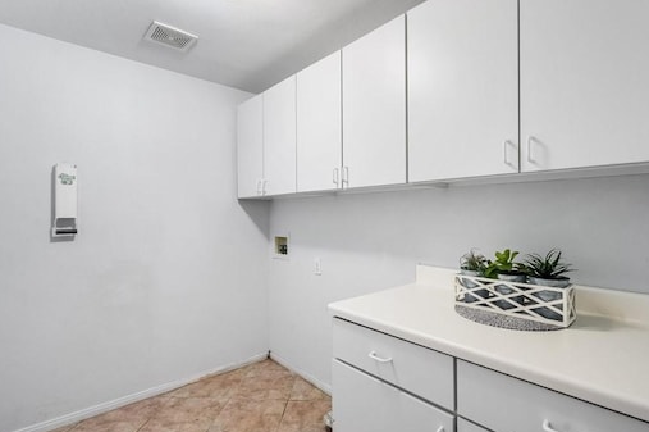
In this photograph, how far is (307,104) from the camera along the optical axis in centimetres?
192

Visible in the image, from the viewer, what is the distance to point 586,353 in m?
0.86

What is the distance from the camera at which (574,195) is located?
122 centimetres

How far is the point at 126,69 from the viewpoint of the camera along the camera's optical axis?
7.51ft

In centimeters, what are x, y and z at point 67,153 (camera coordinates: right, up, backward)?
(-158, 39, -210)

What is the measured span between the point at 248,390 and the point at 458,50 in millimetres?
2508

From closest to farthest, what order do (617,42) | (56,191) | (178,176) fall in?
(617,42) < (56,191) < (178,176)

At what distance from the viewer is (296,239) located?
2.65 metres

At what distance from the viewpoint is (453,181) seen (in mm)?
1364

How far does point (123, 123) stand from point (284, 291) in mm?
1715

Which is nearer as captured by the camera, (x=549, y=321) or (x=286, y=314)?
(x=549, y=321)

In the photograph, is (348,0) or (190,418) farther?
(190,418)

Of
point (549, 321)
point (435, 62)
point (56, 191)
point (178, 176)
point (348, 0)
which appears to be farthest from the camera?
point (178, 176)

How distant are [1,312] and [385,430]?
7.17ft

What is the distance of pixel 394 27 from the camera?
142 cm

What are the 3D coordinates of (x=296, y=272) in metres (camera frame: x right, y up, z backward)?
(-0.22, -0.45, -2.65)

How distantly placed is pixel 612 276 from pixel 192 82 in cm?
283

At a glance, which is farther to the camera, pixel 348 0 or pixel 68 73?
pixel 68 73

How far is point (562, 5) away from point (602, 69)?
0.80ft

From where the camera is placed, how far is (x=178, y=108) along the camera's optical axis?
8.20 feet

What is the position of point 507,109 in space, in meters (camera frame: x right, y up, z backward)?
(0.64, 0.37, -1.08)

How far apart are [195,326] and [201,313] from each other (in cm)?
10

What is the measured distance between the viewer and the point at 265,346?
2957mm
